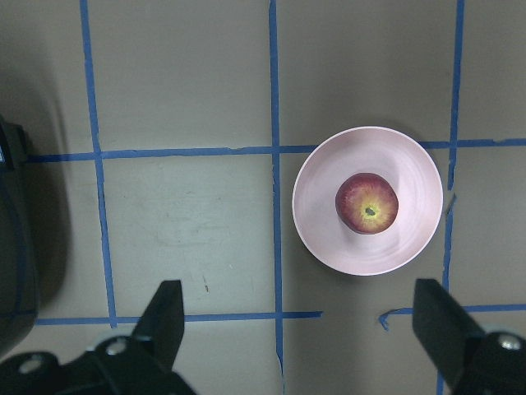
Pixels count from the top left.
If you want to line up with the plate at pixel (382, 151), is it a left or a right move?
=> Right
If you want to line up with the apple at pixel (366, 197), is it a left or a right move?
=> Right
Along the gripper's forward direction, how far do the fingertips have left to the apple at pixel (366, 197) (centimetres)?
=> 29.6 centimetres
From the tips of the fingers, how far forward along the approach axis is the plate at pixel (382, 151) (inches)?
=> 14.2 inches
